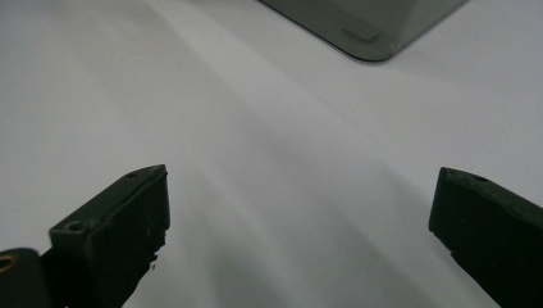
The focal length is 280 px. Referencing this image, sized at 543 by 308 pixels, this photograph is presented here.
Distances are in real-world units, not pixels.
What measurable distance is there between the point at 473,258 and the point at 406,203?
5.7cm

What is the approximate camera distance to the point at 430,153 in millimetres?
142

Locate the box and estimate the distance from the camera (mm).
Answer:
[370, 30], 196 mm

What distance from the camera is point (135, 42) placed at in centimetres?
19.0

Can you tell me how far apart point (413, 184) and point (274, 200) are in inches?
2.61

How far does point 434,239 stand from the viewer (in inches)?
4.63

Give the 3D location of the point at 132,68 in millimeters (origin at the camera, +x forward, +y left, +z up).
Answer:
(176, 88, 54)

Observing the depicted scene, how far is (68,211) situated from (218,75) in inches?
4.18

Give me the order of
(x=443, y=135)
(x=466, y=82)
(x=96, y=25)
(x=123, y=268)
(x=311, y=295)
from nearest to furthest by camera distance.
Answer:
1. (x=123, y=268)
2. (x=311, y=295)
3. (x=443, y=135)
4. (x=466, y=82)
5. (x=96, y=25)

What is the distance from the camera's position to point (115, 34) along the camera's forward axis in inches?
7.71

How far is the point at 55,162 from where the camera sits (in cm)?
13.9

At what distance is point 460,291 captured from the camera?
0.107 meters

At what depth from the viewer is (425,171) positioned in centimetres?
13.6

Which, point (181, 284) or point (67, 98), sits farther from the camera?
point (67, 98)

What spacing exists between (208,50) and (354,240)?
0.146m

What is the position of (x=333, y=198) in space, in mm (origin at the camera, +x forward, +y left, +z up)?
(128, -29, -20)

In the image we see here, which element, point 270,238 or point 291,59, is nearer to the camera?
point 270,238

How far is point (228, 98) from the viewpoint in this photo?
16.2 cm
